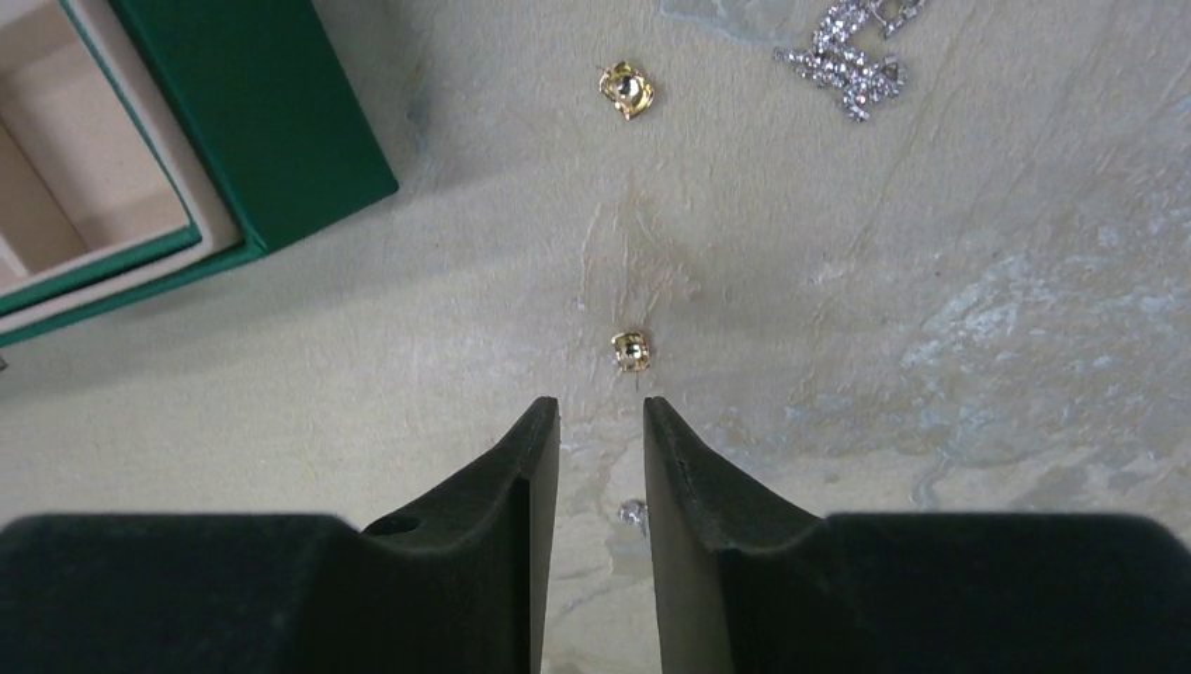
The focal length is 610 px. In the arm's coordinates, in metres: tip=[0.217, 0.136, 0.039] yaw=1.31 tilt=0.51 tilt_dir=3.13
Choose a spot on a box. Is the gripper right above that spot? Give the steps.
Box: at (129, 162)
Going straight down, the gripper lands at: (616, 357)
Offset right in the picture ≈ -0.094 m
Offset up in the picture ≈ 0.059 m
Picture right, in the arm's axes = (cos(yaw), sin(yaw)) = (cos(1.31), sin(1.31)) = (0.258, 0.966)
Picture up, in the arm's axes = (-sin(yaw), cos(yaw)) = (-0.966, 0.258)
Move = offset right × picture right + offset up × picture up = -0.094 × (0.258, 0.966) + 0.059 × (-0.966, 0.258) = (-0.081, -0.076) m
Goal = tip + move = (0.217, 0.136) + (-0.081, -0.076) = (0.136, 0.060) m
Distance to move = √((-0.081)² + (-0.076)²) = 0.111 m
Lined up (within 0.02 m)? 0.111 ≥ 0.02, so no
